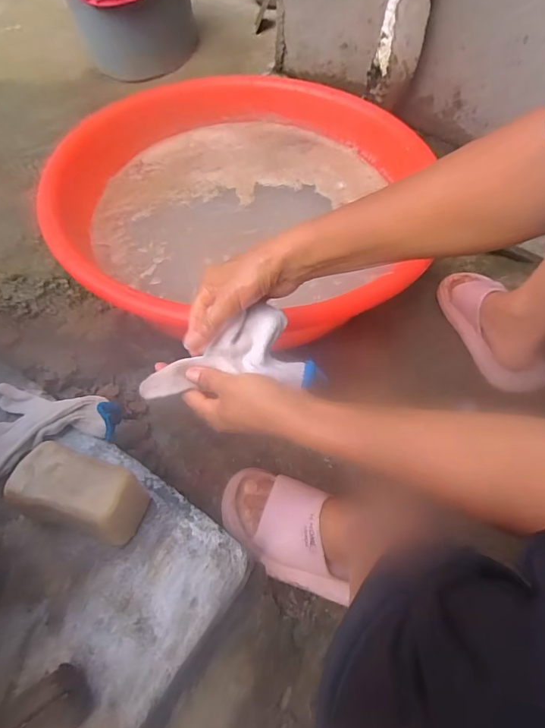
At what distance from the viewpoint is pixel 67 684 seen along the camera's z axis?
32.6cm

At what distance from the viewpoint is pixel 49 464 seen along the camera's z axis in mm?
355

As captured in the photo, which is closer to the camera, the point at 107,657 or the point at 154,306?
the point at 107,657

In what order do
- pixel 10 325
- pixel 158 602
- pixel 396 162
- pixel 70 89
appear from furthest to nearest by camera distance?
pixel 70 89 → pixel 396 162 → pixel 10 325 → pixel 158 602

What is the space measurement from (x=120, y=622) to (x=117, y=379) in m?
0.339

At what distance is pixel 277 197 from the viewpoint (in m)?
0.774

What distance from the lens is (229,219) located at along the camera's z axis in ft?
2.428

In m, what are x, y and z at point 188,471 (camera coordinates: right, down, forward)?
(-0.108, 0.138, 0.535)

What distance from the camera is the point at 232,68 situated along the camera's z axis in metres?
1.118

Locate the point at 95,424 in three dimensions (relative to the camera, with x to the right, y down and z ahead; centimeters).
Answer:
(-19.3, 6.6, 45.3)

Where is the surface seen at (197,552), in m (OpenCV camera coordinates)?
(-0.073, 0.182, 0.405)

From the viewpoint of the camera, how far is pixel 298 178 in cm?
80.1

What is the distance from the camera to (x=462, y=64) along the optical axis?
862mm

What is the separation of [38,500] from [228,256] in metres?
0.470

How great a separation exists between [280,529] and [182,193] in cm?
60.7

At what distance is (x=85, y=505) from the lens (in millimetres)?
346

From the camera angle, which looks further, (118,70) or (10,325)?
(118,70)

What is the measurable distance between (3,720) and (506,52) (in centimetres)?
121.4

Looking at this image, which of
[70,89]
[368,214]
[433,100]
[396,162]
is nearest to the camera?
[368,214]

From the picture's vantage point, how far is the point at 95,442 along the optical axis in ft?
1.496

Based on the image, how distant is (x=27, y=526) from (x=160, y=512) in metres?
0.128

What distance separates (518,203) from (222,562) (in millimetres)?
383

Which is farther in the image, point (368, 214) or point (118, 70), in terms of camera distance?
point (118, 70)
